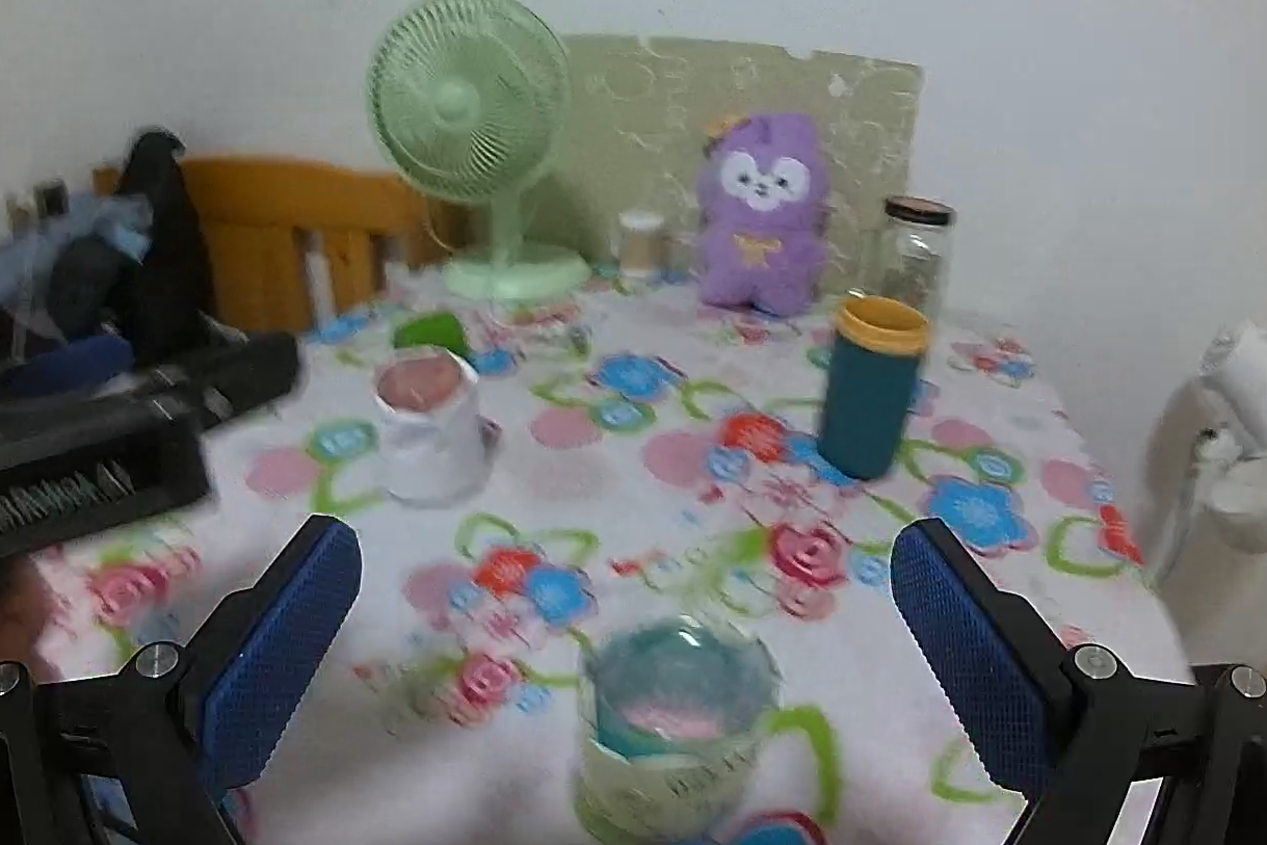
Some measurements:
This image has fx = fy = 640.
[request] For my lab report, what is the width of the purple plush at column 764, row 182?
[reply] roughly 0.130 m
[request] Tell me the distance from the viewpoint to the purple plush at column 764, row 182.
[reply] roughly 0.640 m
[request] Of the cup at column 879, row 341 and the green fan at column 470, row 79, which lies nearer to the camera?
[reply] the cup
